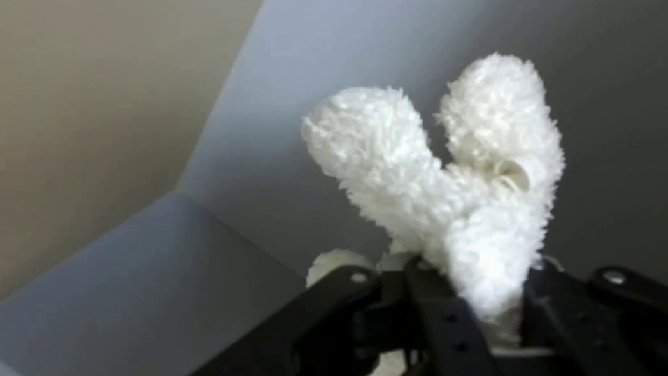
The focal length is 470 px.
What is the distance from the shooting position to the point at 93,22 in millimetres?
168

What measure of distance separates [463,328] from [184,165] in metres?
0.272

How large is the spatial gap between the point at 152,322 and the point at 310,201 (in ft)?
0.391

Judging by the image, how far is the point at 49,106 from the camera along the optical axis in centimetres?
17.4

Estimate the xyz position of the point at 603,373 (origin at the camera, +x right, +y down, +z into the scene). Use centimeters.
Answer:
(4.6, 3.1, 7.6)

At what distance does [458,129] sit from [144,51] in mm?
142

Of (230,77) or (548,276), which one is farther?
(230,77)

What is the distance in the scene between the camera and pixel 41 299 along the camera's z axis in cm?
24.2

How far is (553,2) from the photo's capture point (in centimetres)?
23.2

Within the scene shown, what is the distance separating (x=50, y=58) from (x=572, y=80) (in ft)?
0.777

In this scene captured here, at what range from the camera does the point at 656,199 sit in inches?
10.10

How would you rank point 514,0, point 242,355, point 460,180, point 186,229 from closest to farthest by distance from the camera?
point 242,355 < point 460,180 < point 514,0 < point 186,229

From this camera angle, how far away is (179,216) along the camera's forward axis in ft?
1.074

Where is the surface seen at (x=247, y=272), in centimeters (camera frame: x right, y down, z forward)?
(-5.9, 5.8, 32.2)

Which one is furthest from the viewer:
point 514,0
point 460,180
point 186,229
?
point 186,229

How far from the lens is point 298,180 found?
31.3 centimetres

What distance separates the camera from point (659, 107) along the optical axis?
238 mm

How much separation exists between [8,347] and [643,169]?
33.2cm

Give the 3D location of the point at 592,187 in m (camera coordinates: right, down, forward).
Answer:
(0.151, 0.000, 0.264)

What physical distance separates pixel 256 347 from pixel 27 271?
19.1 centimetres

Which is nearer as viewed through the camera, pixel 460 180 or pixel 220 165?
pixel 460 180

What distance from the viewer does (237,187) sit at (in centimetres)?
32.8

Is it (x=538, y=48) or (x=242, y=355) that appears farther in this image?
(x=538, y=48)
